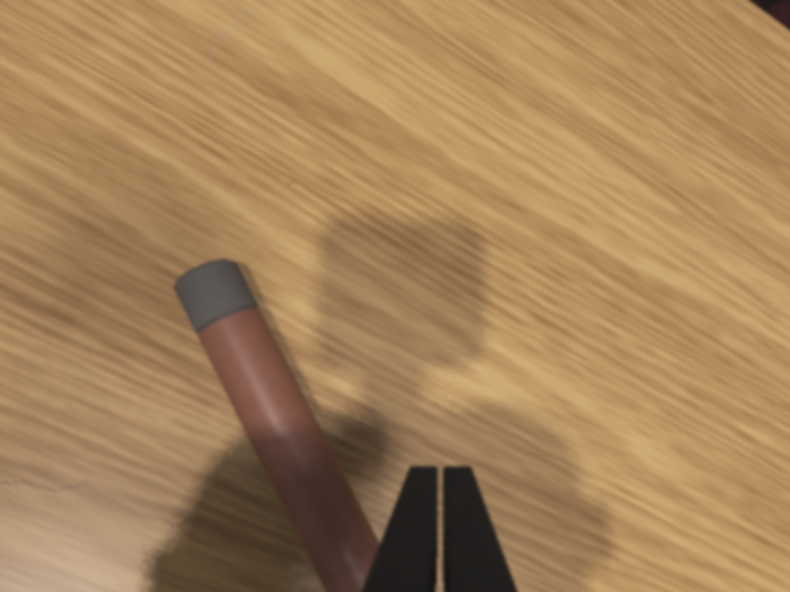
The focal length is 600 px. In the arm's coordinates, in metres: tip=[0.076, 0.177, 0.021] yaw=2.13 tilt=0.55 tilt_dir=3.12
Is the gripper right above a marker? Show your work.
Marker: at (284, 432)
Going straight down, the gripper lands at: (383, 488)
Gap right in the image ~ -0.024 m
Gap up in the image ~ 0.011 m
Image right, in the arm's axes = (cos(yaw), sin(yaw)) = (cos(2.13), sin(2.13)) = (-0.531, 0.848)
Image up, in the arm's axes = (-sin(yaw), cos(yaw)) = (-0.848, -0.531)
Move = gap right * image right + gap up * image up = -0.024 * (-0.531, 0.848) + 0.011 * (-0.848, -0.531) = (0.003, -0.026) m
New position = tip + move = (0.076, 0.177) + (0.003, -0.026) = (0.079, 0.151) m
Distance to move = sqrt(0.003**2 + (-0.026)**2) = 0.026 m
Lined up (within 0.02 m)? 0.026 >= 0.02, so no
